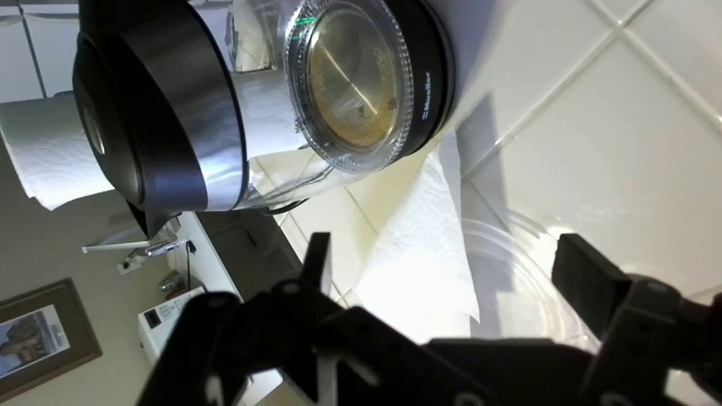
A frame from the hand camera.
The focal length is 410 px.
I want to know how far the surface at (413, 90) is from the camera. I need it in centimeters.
30.6 cm
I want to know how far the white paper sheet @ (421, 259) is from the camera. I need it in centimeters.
39.2 cm
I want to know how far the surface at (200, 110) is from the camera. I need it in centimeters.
23.0 cm
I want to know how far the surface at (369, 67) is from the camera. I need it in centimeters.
33.2 cm
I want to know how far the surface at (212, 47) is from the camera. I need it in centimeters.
22.9 cm
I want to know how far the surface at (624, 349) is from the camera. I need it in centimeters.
8.5 cm
